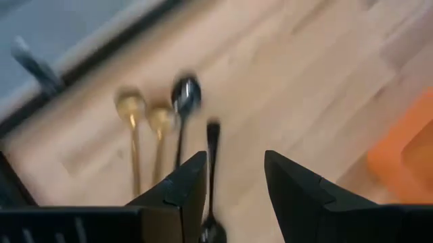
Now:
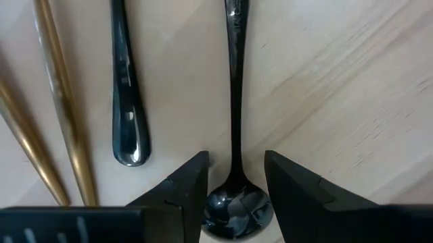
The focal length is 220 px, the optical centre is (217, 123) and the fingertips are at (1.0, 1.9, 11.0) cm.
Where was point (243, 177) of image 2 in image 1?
[213, 221]
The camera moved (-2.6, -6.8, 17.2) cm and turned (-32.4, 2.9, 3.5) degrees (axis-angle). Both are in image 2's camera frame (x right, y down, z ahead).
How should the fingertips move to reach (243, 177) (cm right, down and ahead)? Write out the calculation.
Match in image 1: (213, 221)
Lens distortion: small
Without the rotation = (213, 221) rotated by (32.4, -2.9, -3.5) degrees = (204, 91)
Parallax in y = 91 − 177 = -86 px
Pixels from centre = 91 − 123 = -32 px
Depth = (focal length × move down − pixels from centre × move ahead) ÷ parallax = (220 × (-6.8) − (-32) × 17.2) ÷ (-86) = (-1496 − (-550.4)) ÷ (-86) = -945.6 ÷ (-86) = 11.0 cm
Right of the camera = (x − centre x) × depth ÷ focal length = (243 − 217) × 11.0 ÷ 220 = 1.3 cm
Down from the camera = (y − centre y) × depth ÷ focal length = (177 − 123) × 11.0 ÷ 220 = 2.7 cm
Offset = (right, down, depth) − fingertips = (1.3, 2.7, 11.0) − (1.0, 1.9, 11.0) = (0.3, 0.8, 0.0) cm
Between the fingers? yes
